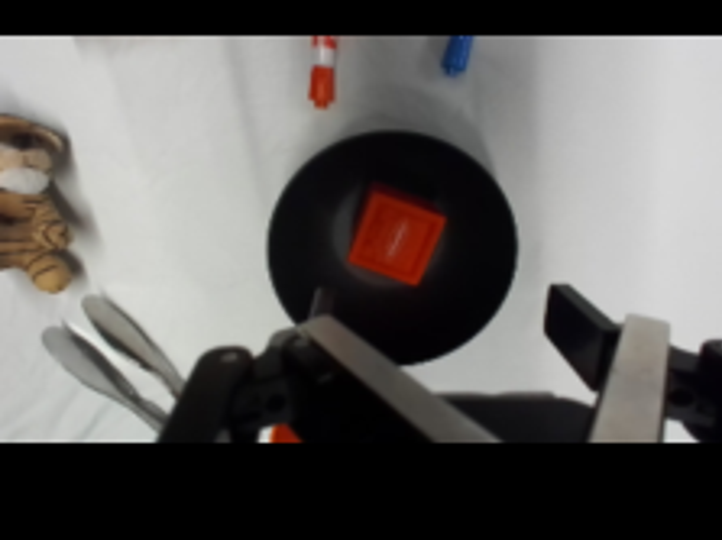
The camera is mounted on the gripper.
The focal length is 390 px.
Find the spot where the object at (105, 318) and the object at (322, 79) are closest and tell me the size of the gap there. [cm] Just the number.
25

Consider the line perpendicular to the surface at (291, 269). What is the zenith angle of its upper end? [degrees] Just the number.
67

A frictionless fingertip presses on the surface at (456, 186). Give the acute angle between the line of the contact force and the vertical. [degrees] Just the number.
61

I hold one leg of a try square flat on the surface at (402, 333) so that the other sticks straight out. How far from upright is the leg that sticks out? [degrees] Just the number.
62

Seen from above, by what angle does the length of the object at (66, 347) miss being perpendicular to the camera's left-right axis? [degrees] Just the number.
38

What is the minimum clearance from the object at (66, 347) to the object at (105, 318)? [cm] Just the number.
3

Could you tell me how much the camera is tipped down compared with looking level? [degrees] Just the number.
70

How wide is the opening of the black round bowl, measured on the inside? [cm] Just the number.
17

